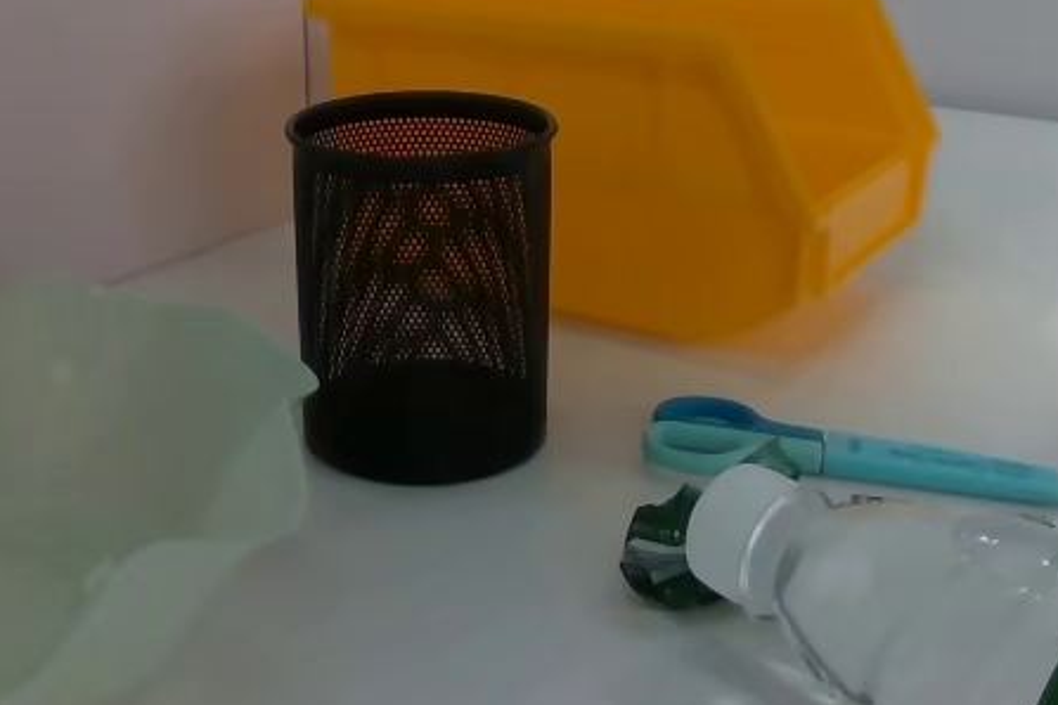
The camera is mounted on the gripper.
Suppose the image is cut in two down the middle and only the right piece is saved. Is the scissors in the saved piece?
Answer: yes
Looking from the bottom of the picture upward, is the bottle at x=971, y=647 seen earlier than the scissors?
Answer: yes
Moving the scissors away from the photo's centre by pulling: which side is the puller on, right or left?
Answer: right
